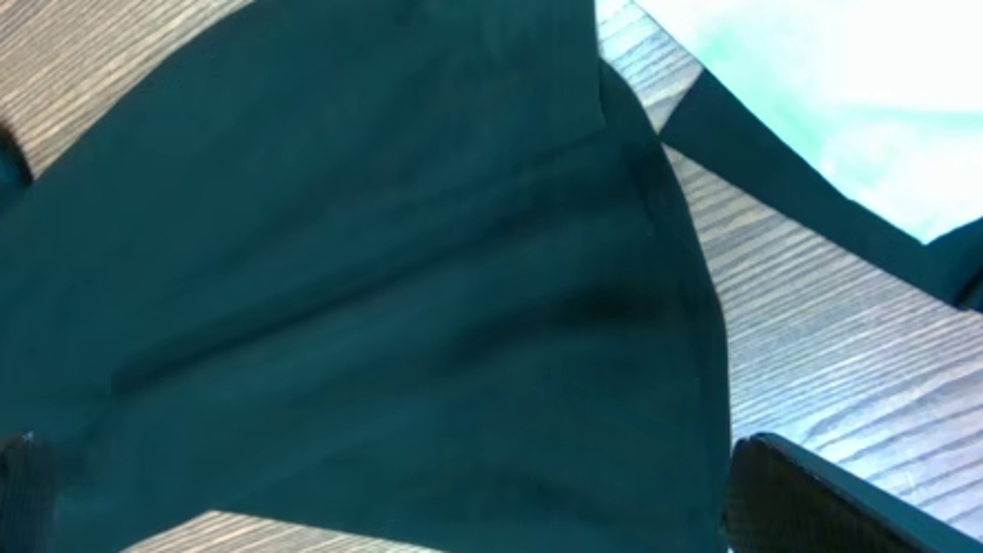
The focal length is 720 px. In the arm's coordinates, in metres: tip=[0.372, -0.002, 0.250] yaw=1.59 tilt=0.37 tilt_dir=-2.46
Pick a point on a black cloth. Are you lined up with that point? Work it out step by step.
Black cloth: at (979, 263)
Spot straight below the gripper: (514, 207)
Gap right in the image ~ 0.191 m
Gap up in the image ~ -0.015 m
Image right, in the arm's axes = (cos(yaw), sin(yaw)) = (cos(1.59), sin(1.59)) = (-0.019, 1.000)
Image up, in the arm's axes = (-sin(yaw), cos(yaw)) = (-1.000, -0.019)
Move = gap right * image right + gap up * image up = 0.191 * (-0.019, 1.000) + (-0.015) * (-1.000, -0.019) = (0.011, 0.191) m
Goal = tip + move = (0.372, -0.002) + (0.011, 0.191) = (0.383, 0.189) m
Length of the move = sqrt(0.011**2 + 0.191**2) = 0.191 m
Lined up (within 0.02 m)? 0.191 >= 0.02, so no
